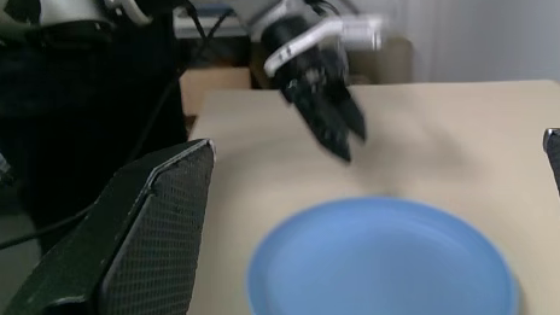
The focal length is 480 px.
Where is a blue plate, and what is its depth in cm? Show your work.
Position in the image: (380, 296)
Opposite edges: (248, 295), (519, 295)
Apparent span = 519 - 248 = 271 px
Real span ≈ 18.0 cm
Depth = focal length * real span / apparent span = 480 * 18.0 / 271 = 31.9 cm
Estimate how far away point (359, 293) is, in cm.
33.1
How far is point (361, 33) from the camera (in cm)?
41.5
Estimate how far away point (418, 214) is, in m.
0.402
